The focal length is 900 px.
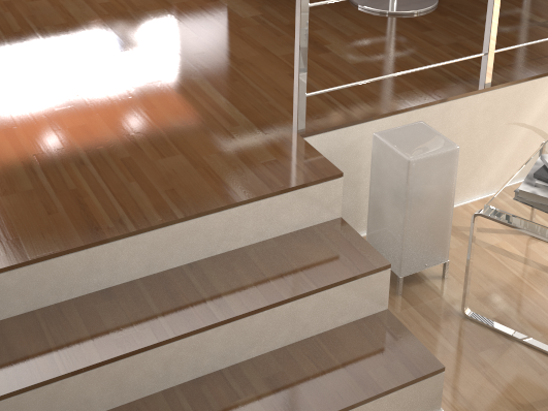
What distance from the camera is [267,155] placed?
2738 mm

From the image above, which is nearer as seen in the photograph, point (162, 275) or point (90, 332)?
point (90, 332)

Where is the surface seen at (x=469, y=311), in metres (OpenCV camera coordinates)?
(0.58, 0.31, 2.86)

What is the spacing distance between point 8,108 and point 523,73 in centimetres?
181

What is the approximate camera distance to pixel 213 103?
3016 mm

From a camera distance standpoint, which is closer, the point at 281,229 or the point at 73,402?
the point at 73,402

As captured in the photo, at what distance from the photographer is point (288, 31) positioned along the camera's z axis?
11.7 ft

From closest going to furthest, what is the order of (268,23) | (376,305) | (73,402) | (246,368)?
1. (73,402)
2. (246,368)
3. (376,305)
4. (268,23)

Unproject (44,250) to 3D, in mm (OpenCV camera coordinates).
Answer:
(-576, 111, 2322)

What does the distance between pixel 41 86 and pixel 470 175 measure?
5.11 feet

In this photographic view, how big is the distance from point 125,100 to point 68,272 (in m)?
0.84

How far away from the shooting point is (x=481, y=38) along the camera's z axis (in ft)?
11.6

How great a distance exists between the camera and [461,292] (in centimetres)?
296

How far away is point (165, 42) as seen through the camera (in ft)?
11.3

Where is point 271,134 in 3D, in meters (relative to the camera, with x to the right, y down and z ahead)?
(-0.01, -0.22, 2.85)

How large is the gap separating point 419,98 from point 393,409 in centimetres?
109

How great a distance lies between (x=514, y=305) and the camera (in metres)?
2.92

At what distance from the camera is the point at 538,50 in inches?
136

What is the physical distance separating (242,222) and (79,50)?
3.96 feet

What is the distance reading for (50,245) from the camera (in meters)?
2.34

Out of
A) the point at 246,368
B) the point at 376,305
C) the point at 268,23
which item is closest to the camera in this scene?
the point at 246,368

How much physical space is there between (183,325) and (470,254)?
0.91 meters

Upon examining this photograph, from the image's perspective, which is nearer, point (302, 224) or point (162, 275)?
point (162, 275)
